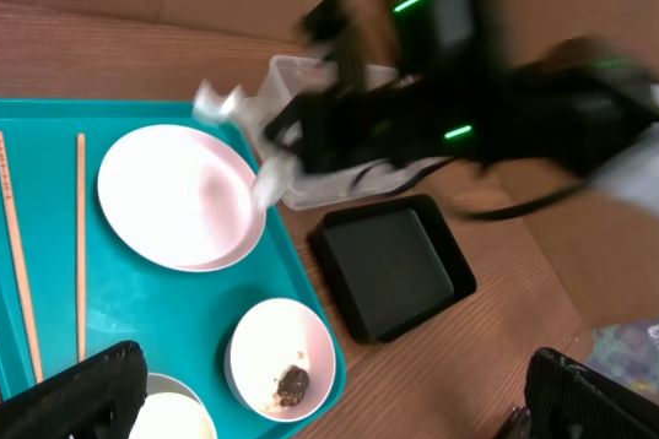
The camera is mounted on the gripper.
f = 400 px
Need depth of the small white dish at (177, 179) from the camera. Roughly is fine.
Answer:
Approx. 18 inches
Looking at the small white dish at (177, 179), how wide is it? Roughly is fine.
Answer:
Approx. 7 inches
